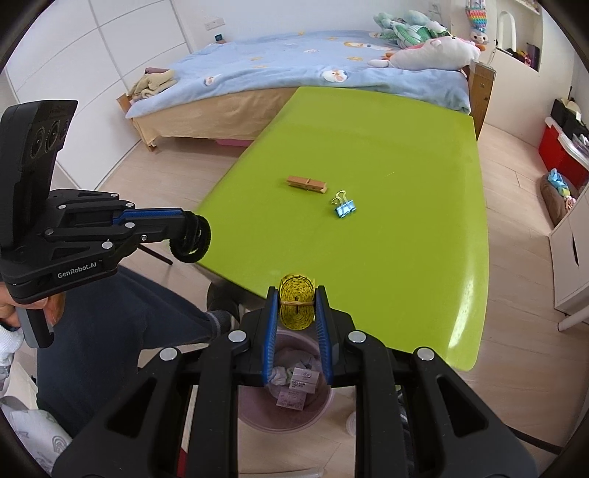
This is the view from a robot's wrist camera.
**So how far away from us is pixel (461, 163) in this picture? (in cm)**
31.5 centimeters

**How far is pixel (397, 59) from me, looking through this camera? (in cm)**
46.9 centimeters

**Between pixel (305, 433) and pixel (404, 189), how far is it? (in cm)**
60.4 centimeters

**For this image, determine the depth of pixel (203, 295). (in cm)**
70.3 centimeters

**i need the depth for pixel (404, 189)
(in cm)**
30.2 centimeters

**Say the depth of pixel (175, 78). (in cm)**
105.9 centimeters

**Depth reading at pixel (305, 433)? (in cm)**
42.3 centimeters

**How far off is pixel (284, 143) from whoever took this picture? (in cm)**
40.8 centimeters

